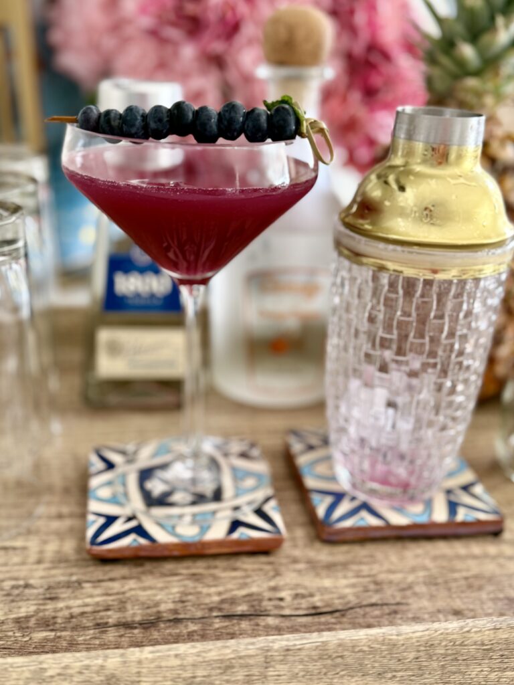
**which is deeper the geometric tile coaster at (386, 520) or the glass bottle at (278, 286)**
glass bottle

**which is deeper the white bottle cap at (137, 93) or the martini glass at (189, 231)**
white bottle cap

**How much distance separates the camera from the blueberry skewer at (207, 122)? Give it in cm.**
45

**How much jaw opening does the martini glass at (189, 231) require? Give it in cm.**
9

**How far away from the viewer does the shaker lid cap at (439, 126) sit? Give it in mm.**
476

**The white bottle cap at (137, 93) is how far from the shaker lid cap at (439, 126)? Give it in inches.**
7

